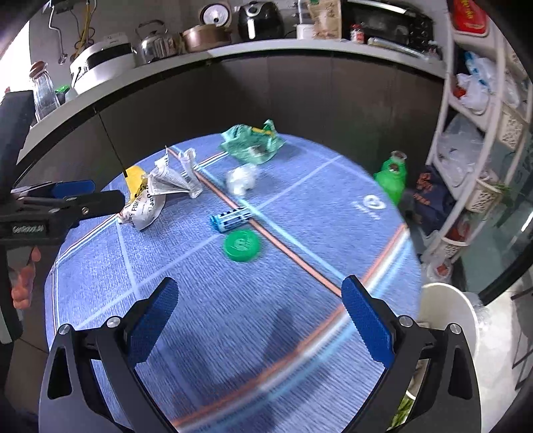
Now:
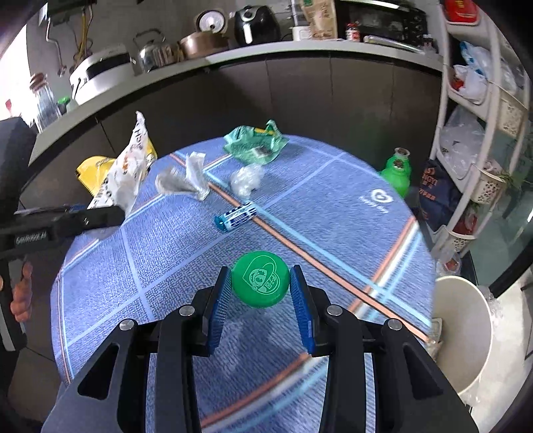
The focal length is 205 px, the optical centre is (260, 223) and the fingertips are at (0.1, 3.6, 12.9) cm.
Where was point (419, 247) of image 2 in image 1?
[407, 255]
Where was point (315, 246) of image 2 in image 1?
[306, 249]
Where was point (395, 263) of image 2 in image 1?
[383, 270]
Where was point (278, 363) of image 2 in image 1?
[266, 361]
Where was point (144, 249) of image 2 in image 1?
[139, 245]
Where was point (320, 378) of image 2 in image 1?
[306, 377]
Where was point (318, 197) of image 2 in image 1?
[311, 199]
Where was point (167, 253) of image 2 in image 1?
[161, 250]
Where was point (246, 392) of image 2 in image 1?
[234, 387]
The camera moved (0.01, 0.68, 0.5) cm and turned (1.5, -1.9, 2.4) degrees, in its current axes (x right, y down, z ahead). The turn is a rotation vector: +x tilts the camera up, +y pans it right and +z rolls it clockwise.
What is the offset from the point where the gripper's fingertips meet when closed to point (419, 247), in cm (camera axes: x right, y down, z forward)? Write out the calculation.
In image 1: (407, 255)
Lens distortion: too large to triangulate
Depth by eye ≈ 16.6 cm
Right of the camera ≈ 16.6 cm
Down from the camera ≈ 2.5 cm
Offset = (right, down, depth) - fingertips = (16.6, 2.5, 16.6) - (0.1, 3.6, 12.9) = (16.5, -1.1, 3.7) cm
If I closed now, would that point be between the fingertips? no
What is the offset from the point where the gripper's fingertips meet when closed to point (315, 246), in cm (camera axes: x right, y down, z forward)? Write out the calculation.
In image 1: (306, 249)
Lens distortion: small
Without the rotation = (306, 249) rotated by (-1.5, 1.9, -2.4) degrees = (315, 253)
Shift in y = 253 - 246 = 7 px, too small to triangulate
Depth by eye ≈ 20.0 cm
Right of the camera = (x - centre x) * depth / focal length = (315 - 260) * 20.0 / 205 = 5.4 cm
Down from the camera = (y - centre y) * depth / focal length = (246 - 223) * 20.0 / 205 = 2.2 cm
Offset = (right, down, depth) - fingertips = (5.4, 2.2, 20.0) - (0.1, 3.6, 12.9) = (5.3, -1.4, 7.1) cm
If I closed now, would that point be between the fingertips? no
